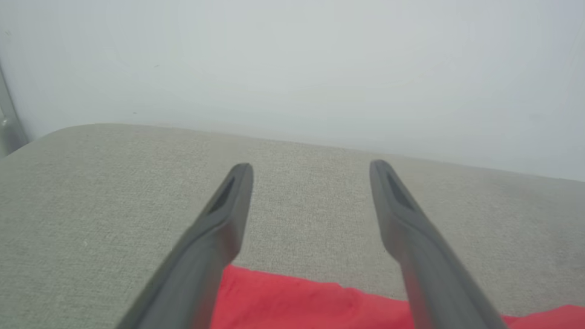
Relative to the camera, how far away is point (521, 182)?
46.6cm

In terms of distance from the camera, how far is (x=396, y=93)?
63.5cm

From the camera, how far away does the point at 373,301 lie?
0.774 ft

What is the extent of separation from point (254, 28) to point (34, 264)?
0.500 metres

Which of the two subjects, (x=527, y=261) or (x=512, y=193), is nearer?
(x=527, y=261)

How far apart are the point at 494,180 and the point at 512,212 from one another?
0.091 m

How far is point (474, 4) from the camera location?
0.532 m

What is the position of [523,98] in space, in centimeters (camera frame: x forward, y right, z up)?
(62.0, 53.4, 15.4)

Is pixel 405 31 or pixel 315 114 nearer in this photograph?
pixel 405 31

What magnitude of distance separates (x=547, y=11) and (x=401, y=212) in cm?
74.2

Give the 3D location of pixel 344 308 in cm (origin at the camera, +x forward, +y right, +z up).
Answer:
(23.0, 4.0, -11.0)

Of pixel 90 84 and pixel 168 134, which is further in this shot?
pixel 90 84

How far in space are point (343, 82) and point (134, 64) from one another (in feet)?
1.468

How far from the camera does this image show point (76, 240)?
296 millimetres

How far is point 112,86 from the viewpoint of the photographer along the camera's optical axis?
2.257 ft

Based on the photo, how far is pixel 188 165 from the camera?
41.7cm

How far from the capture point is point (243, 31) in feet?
1.952

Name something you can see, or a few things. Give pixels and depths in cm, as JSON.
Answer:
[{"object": "garment", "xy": [315, 316], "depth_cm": 22.7}]
